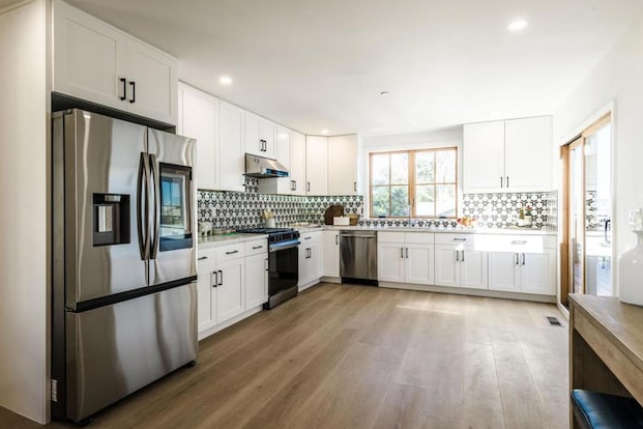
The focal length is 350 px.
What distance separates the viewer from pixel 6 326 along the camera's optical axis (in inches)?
83.1

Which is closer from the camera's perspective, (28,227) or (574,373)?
(574,373)

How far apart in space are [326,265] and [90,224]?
3911mm

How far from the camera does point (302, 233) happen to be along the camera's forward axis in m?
4.97

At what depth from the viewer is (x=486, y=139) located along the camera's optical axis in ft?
16.0

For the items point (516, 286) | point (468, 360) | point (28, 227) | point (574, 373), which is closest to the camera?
point (574, 373)

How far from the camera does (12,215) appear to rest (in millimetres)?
2079

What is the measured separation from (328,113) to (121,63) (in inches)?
102

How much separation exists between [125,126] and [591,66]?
376 cm

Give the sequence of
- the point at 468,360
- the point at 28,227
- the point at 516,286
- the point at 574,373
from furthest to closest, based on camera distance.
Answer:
1. the point at 516,286
2. the point at 468,360
3. the point at 28,227
4. the point at 574,373

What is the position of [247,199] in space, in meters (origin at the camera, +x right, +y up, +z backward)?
(-1.00, 0.20, -4.73)

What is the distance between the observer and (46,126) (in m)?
1.96

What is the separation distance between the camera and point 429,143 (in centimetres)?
561

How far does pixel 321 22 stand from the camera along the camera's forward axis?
7.61 ft

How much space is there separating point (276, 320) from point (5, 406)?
2.17 metres

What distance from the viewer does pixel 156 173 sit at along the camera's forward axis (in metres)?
2.36

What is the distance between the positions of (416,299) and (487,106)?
255cm

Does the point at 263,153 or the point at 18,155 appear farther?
the point at 263,153

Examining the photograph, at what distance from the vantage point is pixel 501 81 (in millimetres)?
3367

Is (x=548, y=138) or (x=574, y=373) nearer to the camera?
(x=574, y=373)

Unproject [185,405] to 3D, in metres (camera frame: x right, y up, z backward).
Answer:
(-0.84, -1.18, -2.15)

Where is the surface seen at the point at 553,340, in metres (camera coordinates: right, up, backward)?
(2.10, -1.14, -3.17)

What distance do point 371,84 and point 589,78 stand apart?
196 cm
